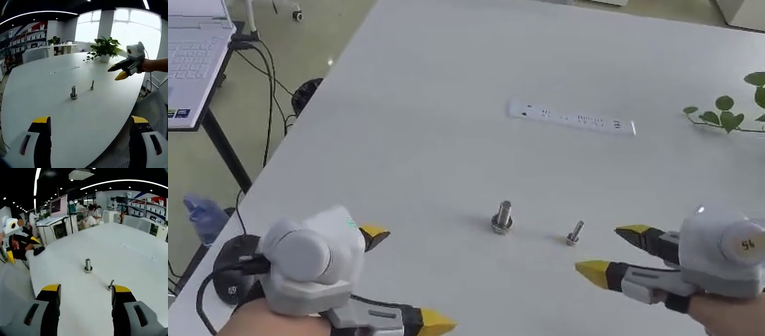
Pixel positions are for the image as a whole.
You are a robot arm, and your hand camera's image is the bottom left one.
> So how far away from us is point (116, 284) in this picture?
Roughly 24.6 cm.
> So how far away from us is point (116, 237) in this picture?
Roughly 58.5 cm.
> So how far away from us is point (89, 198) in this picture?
Roughly 380.7 cm.
